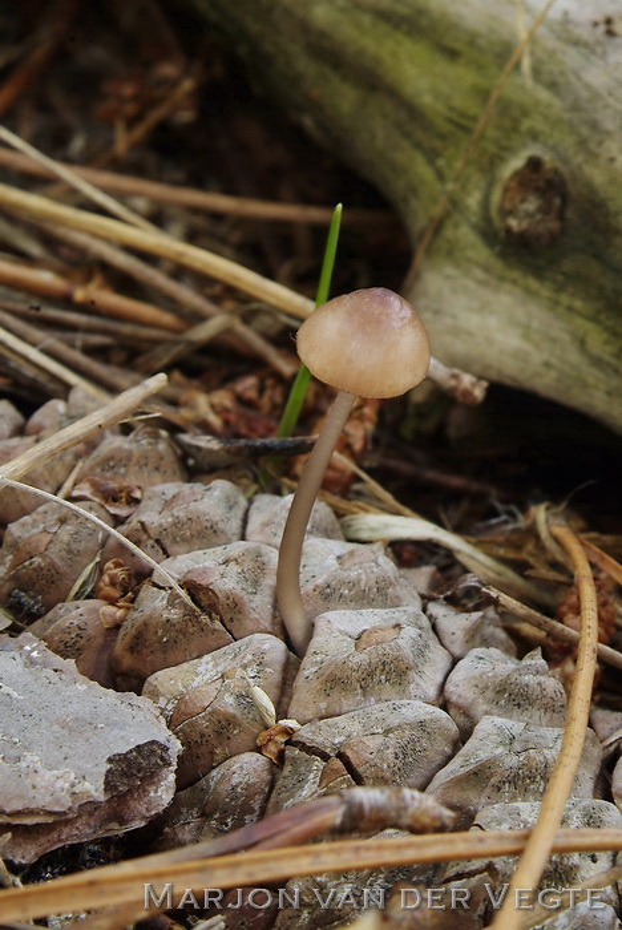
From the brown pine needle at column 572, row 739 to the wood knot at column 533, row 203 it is 2.7 in.
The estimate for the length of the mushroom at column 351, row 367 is 1.3 in.
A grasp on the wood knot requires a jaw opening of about 0.3 in.
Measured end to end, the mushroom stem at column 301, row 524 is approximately 1.0 in.
